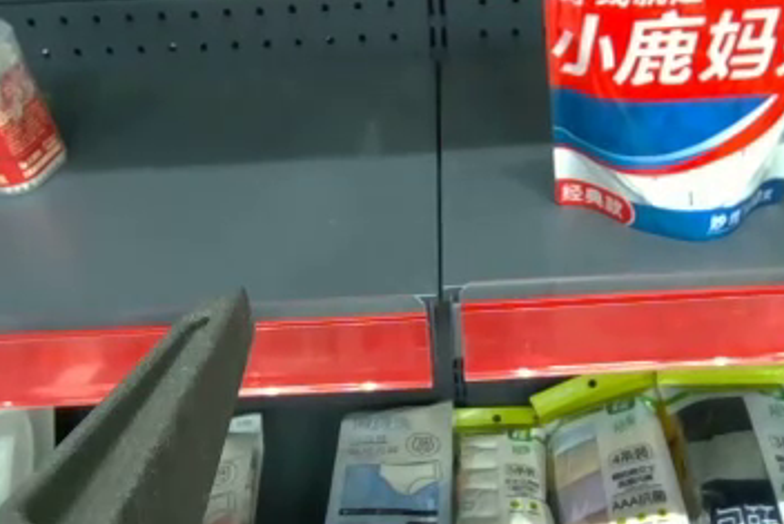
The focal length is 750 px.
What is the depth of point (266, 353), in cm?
36.4
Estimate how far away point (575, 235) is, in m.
0.395
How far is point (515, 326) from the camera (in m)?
0.361
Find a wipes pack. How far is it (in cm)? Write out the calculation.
Location: (388, 509)
Opposite edges: (330, 495), (448, 495)
Apparent size = 448 - 330 = 118 px
Actual size ~ 11.5 cm
Distance = focal length * actual size / apparent size = 750 * 11.5 / 118 = 73.1 cm
